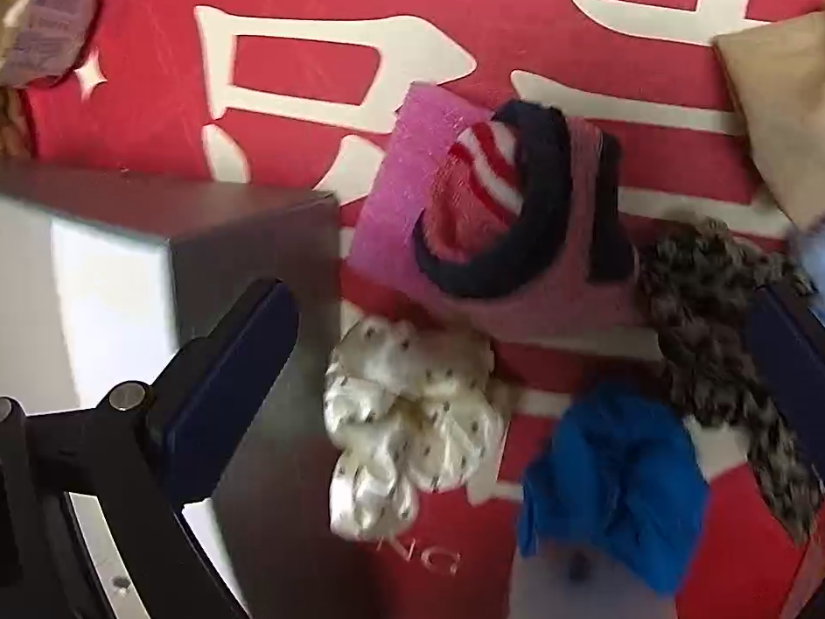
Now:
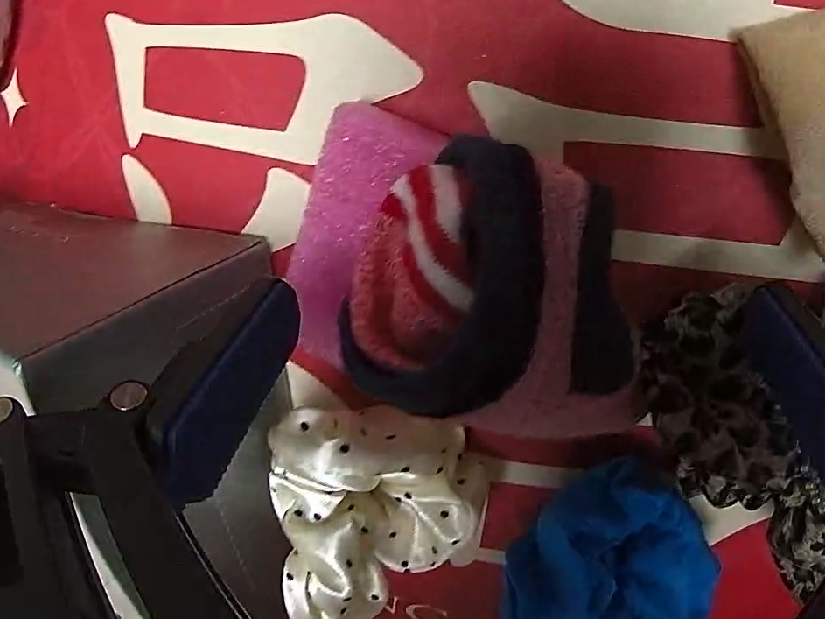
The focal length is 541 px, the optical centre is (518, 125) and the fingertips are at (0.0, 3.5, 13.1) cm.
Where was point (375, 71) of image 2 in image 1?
[438, 60]
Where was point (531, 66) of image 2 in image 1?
[559, 61]
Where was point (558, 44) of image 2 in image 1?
[579, 45]
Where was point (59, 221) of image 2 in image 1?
[137, 179]
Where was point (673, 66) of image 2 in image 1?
[666, 64]
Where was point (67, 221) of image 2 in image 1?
[145, 178]
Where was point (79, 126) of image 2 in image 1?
[161, 99]
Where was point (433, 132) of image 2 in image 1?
[484, 106]
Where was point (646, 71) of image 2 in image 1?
[646, 67]
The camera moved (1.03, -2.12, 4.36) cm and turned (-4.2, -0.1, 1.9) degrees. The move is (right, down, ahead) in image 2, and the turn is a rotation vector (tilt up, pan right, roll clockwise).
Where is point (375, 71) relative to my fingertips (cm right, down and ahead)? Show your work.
Match in image 1: (438, 60)
Lens distortion: small
With the camera's turn undone = (438, 60) rotated by (4.2, 0.1, -1.9) degrees = (435, 22)
Shift in x = 435 - 375 = 60 px
Pixels from centre = 435 - 518 = -83 px
Depth = (focal length * move right - pixels from centre * move ahead) / shift = (541 * 1.03 - (-83) * 4.36) / 60 = (557.23 - (-361.88)) / 60 = 919.11 / 60 = 15.3 cm
Right of the camera = (x - centre x) * depth / focal length = (375 - 518) * 15.3 / 541 = -4.0 cm
Down from the camera = (y - centre y) * depth / focal length = (71 - 125) * 15.3 / 541 = -1.5 cm
Offset = (right, down, depth) - fingertips = (-4.0, -1.5, 15.3) - (0.0, 3.5, 13.1) = (-4.0, -5.0, 2.2) cm
Would the fingertips close on that exact spot? no
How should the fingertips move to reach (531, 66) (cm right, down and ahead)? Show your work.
Match in image 1: (559, 61)
Lens distortion: small
With the camera's turn undone = (559, 61) rotated by (4.2, 0.1, -1.9) degrees = (558, 19)
Shift in y = 19 - 66 = -47 px
Pixels from centre = 19 - 125 = -106 px
Depth = (focal length * move down - pixels from centre * move ahead) / shift = (541 * (-2.12) - (-106) * 4.36) / (-47) = (-1146.92 - (-462.16)) / (-47) = -684.76 / (-47) = 14.6 cm
Right of the camera = (x - centre x) * depth / focal length = (531 - 518) * 14.6 / 541 = 0.4 cm
Down from the camera = (y - centre y) * depth / focal length = (66 - 125) * 14.6 / 541 = -1.6 cm
Offset = (right, down, depth) - fingertips = (0.4, -1.6, 14.6) - (0.0, 3.5, 13.1) = (0.4, -5.1, 1.5) cm
Would the fingertips close on that exact spot? no
